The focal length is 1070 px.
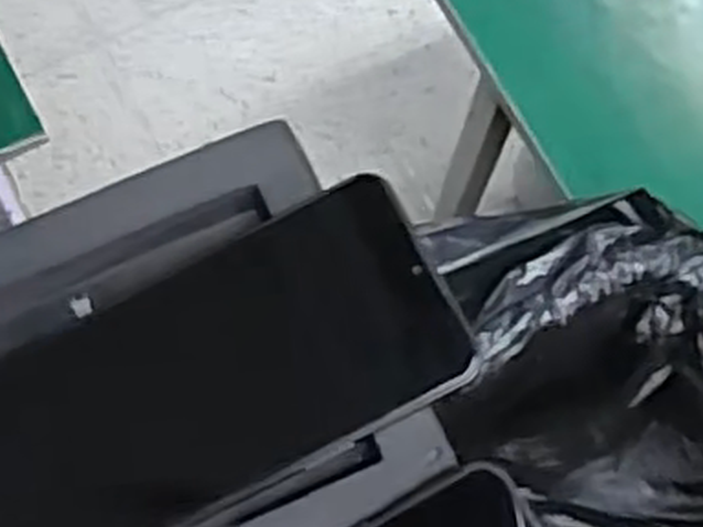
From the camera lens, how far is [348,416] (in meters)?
0.33

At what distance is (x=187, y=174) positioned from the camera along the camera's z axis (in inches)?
14.17

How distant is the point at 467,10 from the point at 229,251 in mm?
393

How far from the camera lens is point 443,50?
4.060 feet

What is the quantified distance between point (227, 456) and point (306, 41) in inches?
37.40

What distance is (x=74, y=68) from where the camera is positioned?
1201 mm

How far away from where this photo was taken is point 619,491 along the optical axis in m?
0.72

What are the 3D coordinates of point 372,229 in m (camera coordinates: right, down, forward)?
(0.006, -0.011, 0.344)

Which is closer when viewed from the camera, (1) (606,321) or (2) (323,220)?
(2) (323,220)

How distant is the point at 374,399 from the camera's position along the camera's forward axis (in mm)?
329

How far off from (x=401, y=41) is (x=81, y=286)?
36.07 inches

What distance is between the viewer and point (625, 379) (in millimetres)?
580

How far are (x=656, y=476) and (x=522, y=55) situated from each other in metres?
0.28

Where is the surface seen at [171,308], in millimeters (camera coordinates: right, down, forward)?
(-58, 14, 342)

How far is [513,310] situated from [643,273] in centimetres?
6.9

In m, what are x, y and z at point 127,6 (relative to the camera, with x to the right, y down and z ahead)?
(-0.259, -0.296, 1.227)

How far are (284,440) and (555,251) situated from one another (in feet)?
0.83

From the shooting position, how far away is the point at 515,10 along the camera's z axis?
691mm

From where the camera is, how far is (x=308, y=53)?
1.23 m
